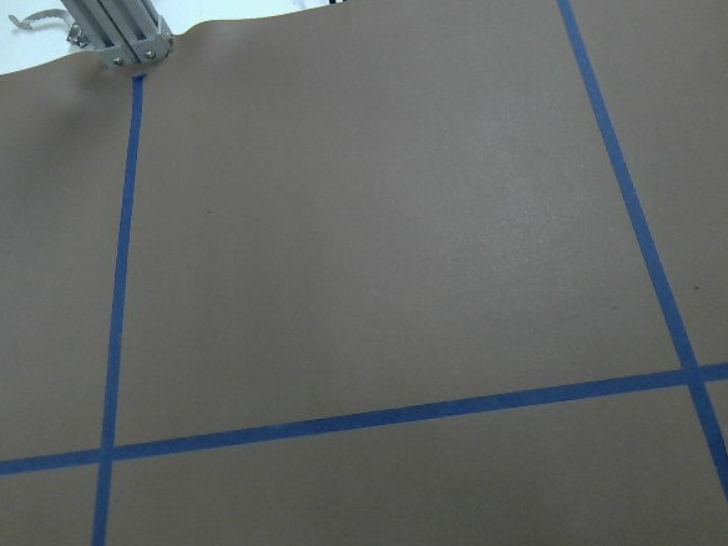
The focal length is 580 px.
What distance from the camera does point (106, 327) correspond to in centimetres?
44.8

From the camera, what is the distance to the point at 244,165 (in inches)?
19.32

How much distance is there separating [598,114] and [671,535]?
0.301 metres

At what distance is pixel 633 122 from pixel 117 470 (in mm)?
458

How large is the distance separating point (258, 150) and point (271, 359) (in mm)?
188

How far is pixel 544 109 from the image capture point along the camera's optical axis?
1.518ft

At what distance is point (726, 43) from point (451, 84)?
219 millimetres

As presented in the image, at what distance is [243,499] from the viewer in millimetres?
377

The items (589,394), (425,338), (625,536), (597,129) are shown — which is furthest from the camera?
(597,129)

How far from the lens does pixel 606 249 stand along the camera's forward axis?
1.328ft

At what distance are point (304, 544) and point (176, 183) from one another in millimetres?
307

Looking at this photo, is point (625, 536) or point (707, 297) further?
point (707, 297)

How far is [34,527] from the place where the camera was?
39.2cm

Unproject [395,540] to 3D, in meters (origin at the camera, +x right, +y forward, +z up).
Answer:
(0.019, 0.351, -0.163)

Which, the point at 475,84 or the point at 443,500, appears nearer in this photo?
the point at 443,500

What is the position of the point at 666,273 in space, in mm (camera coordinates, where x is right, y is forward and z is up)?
(205, 391, 0)

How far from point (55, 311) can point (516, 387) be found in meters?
0.361

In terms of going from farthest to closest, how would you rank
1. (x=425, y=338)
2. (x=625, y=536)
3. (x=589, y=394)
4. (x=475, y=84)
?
(x=475, y=84) > (x=425, y=338) > (x=589, y=394) > (x=625, y=536)

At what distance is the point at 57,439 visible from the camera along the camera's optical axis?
416mm

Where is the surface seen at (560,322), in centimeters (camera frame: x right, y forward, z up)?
(13.3, 39.0, -3.3)

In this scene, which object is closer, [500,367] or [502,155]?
[500,367]

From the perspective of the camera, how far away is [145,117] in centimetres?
53.3

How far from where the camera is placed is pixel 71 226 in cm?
49.5
